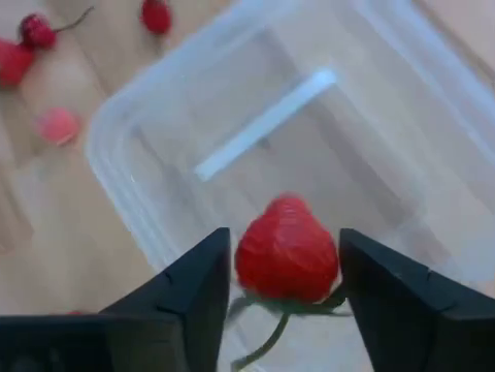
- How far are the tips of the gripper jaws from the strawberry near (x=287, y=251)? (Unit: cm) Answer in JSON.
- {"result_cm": 2.2}
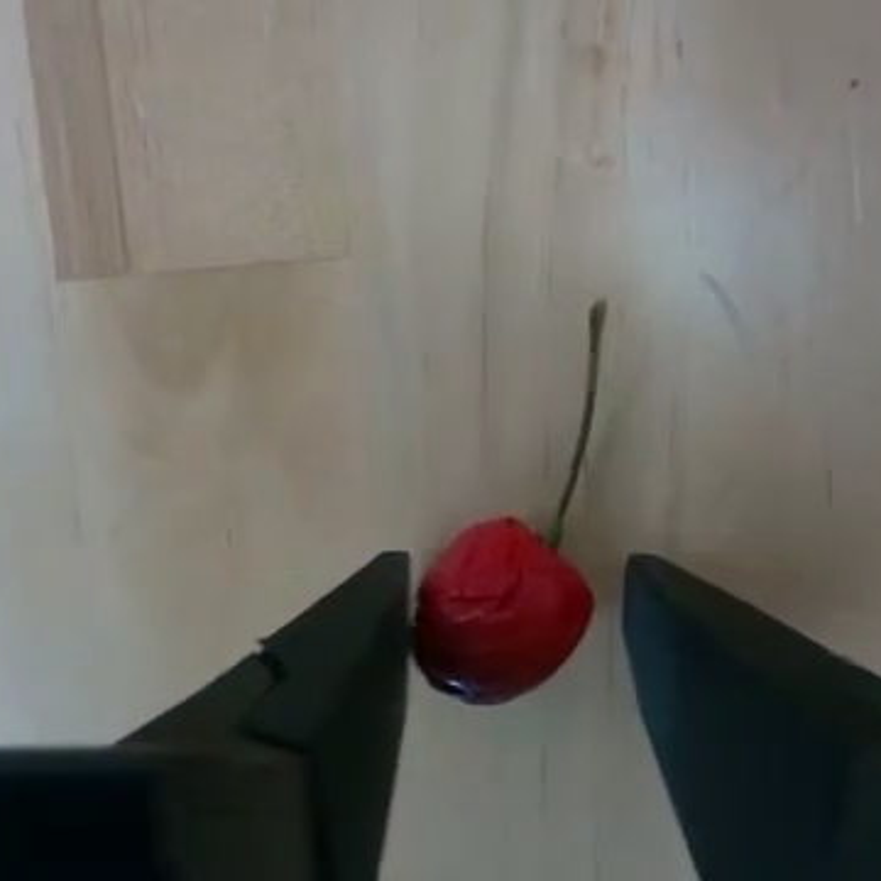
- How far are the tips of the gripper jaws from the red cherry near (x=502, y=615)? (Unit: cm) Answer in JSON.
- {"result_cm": 1.1}
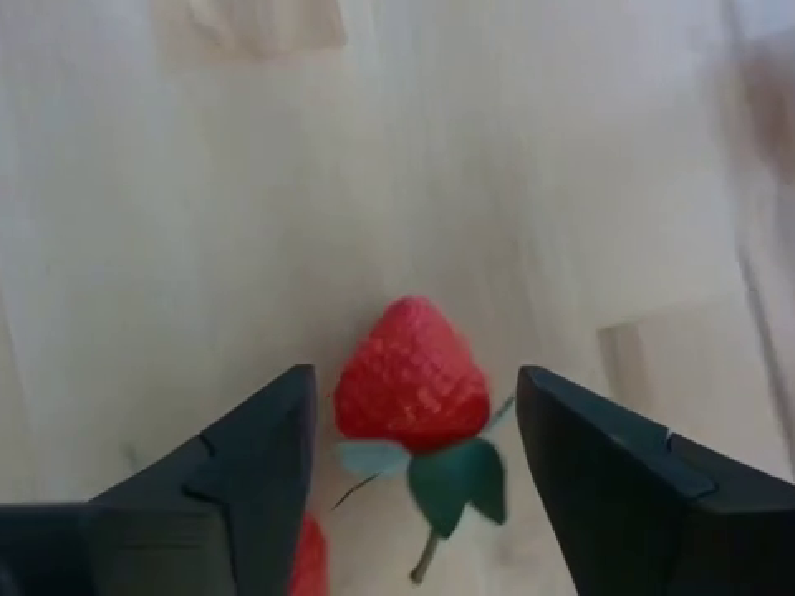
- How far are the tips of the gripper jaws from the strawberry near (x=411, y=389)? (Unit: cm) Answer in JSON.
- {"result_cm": 0.9}
